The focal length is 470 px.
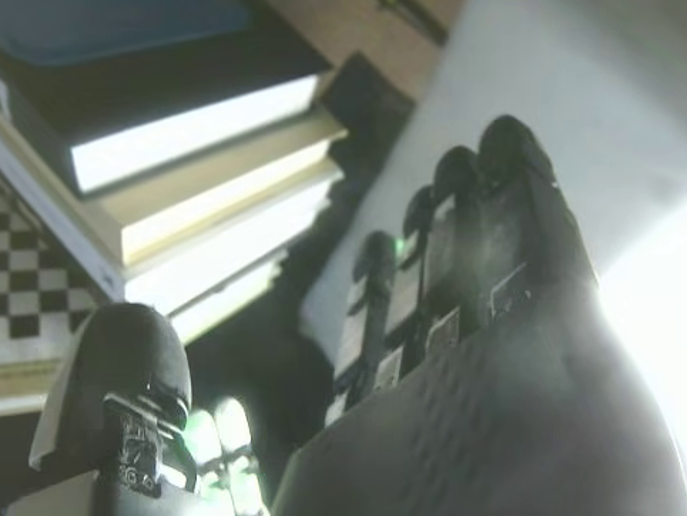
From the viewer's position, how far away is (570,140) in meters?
0.322

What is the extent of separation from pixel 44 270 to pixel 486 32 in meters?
0.328

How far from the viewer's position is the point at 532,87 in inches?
12.76

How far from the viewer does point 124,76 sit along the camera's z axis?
23.7cm

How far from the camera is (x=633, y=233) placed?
0.319 m

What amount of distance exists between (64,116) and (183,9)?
0.335 feet

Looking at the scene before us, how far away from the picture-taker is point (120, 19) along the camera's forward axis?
254 mm

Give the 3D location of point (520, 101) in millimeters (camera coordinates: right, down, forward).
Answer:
(126, -110, 333)

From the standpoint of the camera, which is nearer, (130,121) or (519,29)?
(130,121)

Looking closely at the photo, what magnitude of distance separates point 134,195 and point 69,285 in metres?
0.112

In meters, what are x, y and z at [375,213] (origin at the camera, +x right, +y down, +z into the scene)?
(0.033, -0.045, 0.478)

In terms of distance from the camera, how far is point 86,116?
0.217 meters

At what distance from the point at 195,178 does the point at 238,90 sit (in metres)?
0.051

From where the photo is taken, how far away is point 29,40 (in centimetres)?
22.7

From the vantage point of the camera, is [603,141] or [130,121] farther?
[603,141]

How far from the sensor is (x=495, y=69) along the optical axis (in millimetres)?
334

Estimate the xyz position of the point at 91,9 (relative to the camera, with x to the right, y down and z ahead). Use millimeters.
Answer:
(-121, -120, 250)

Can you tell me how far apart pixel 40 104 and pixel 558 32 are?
0.287 m

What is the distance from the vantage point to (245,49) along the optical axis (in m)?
0.280

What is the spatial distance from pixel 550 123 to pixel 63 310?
34.2 cm
